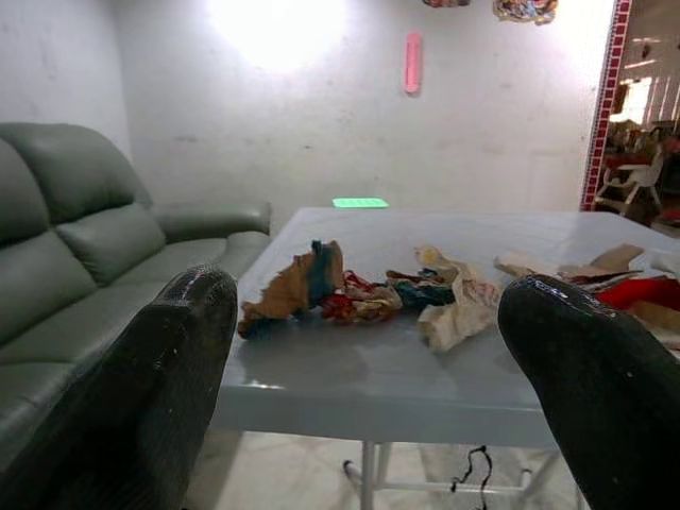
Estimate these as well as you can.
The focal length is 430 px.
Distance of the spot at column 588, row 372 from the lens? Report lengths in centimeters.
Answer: 7.2 centimeters
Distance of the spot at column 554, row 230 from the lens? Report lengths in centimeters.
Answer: 95.5 centimeters
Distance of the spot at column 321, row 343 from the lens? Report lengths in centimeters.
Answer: 44.5 centimeters
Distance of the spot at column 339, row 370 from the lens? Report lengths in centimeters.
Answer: 40.0 centimeters
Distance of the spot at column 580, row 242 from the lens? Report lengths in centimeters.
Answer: 86.8 centimeters
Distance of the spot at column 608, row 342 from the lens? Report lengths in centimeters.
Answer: 6.9 centimeters
